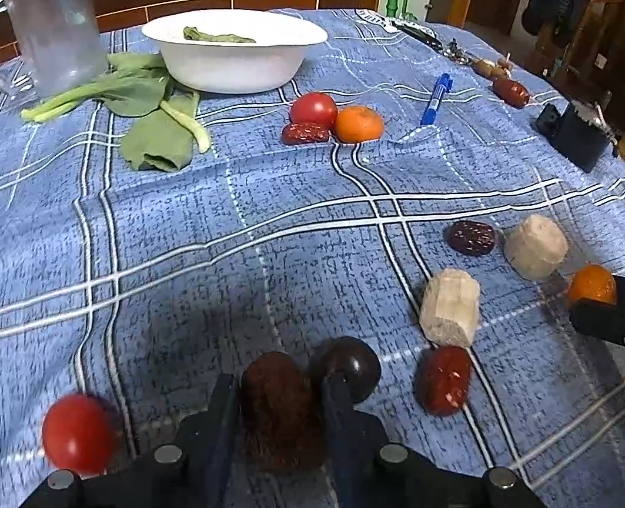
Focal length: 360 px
What is the depth value of the point at (194, 410)? In m, please. Format: JSON Answer: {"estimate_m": 0.128}
What's the range from the camera to the point at (465, 166)? In m, please. Format: JSON Answer: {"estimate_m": 0.248}
What's the camera's distance to the point at (12, 464)? In m, please. Format: JSON Answer: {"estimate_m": 0.094}
